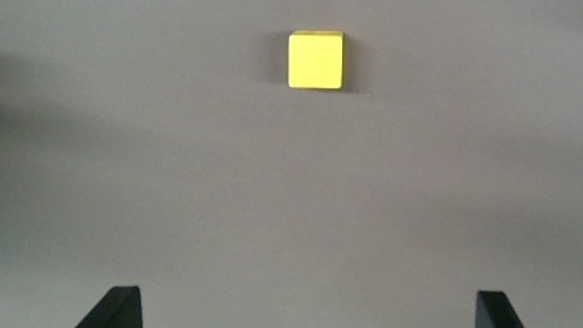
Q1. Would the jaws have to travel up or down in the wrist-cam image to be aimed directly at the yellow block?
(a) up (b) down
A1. (a)

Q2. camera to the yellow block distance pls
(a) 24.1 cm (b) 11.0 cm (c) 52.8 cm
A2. (c)

